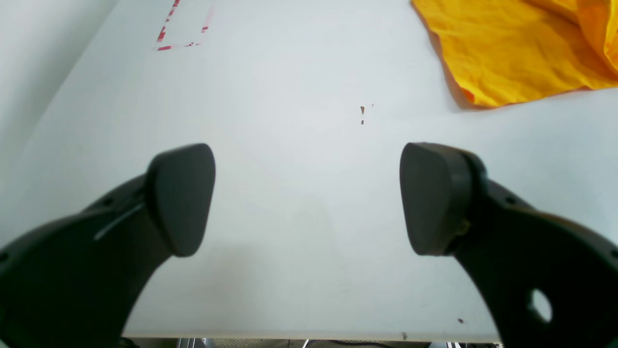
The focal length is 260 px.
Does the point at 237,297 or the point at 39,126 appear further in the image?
the point at 39,126

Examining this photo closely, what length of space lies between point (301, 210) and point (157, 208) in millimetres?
157

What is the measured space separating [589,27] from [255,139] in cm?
33.5

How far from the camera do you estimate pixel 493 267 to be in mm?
67

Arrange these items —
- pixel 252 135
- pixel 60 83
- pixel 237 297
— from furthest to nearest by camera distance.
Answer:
pixel 60 83 → pixel 252 135 → pixel 237 297

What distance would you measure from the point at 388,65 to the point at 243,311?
0.279m

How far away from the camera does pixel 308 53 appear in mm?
328

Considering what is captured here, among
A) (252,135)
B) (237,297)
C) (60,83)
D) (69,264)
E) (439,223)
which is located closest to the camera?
(69,264)

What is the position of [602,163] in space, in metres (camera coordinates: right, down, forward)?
(0.219, -0.010, 0.195)

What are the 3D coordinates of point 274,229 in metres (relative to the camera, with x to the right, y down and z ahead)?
(-0.033, 0.044, 0.221)

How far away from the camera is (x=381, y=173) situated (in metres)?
0.227

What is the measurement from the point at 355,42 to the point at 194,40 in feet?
0.820

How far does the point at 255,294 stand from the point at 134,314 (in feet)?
0.332

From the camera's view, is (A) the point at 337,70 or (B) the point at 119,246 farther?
(A) the point at 337,70

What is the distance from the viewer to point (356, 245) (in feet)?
0.660

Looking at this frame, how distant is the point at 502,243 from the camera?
0.064 m

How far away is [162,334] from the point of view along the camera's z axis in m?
0.196

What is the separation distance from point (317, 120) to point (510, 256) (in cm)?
22.6

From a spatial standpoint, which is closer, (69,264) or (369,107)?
(69,264)

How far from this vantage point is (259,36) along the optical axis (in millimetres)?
368

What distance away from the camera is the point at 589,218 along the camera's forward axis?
179mm

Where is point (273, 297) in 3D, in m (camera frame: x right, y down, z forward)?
(-0.030, 0.089, 0.194)

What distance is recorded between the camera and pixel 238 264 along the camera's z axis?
21.1cm
